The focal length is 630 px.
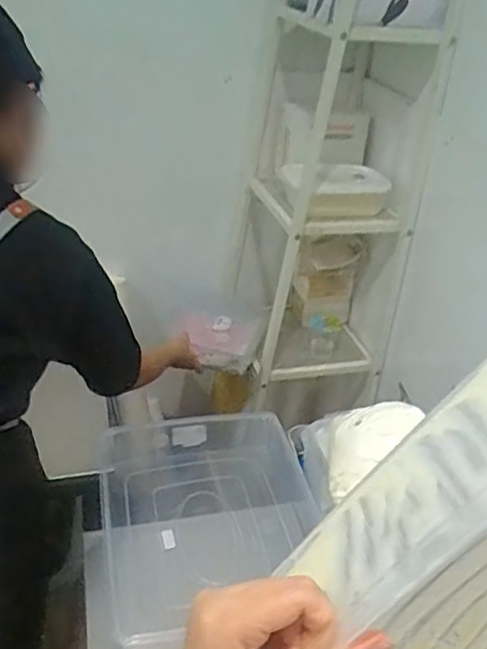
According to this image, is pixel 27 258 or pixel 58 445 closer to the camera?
pixel 27 258

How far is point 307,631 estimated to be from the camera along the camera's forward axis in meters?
0.290

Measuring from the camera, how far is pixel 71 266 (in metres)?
0.860

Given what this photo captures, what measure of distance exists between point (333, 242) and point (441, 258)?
0.271m

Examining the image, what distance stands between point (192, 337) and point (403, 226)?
1.738ft

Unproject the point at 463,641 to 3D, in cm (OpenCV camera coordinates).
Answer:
(15.3, 22.0, 42.8)

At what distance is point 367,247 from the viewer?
1540 millimetres

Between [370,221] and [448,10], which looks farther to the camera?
[370,221]

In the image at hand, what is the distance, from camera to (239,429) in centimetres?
109.1

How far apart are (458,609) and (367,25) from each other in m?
1.085

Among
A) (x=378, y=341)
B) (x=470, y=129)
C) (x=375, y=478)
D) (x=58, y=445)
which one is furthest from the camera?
(x=378, y=341)

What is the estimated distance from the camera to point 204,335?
148.2 centimetres

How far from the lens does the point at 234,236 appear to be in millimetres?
1778

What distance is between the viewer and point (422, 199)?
1.328 metres

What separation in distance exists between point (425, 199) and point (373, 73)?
16.87 inches

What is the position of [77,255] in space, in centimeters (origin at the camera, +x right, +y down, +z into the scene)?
(-22.6, -9.4, 87.7)

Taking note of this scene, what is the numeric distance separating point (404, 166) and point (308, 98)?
291 mm

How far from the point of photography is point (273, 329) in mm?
1413

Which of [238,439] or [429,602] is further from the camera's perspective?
[238,439]

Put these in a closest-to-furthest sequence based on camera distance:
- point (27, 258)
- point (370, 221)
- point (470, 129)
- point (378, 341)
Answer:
1. point (27, 258)
2. point (470, 129)
3. point (370, 221)
4. point (378, 341)

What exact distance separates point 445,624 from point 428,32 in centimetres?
111.2

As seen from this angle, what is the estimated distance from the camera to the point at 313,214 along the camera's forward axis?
133.0 centimetres

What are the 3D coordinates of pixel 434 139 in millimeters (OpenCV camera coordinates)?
(375, -362, 1255)
